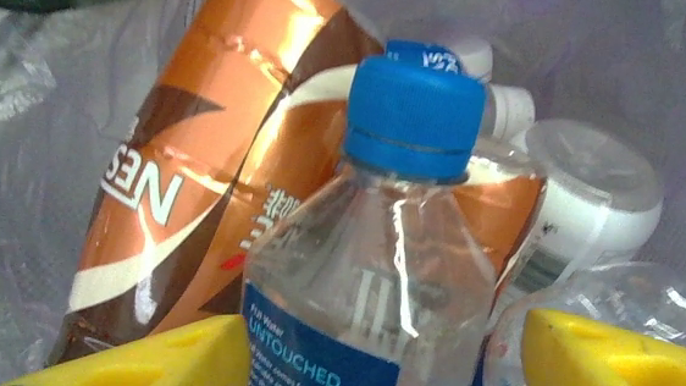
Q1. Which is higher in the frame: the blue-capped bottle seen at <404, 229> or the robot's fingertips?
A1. the blue-capped bottle seen at <404, 229>

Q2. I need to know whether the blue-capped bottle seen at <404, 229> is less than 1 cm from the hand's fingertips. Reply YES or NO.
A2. NO

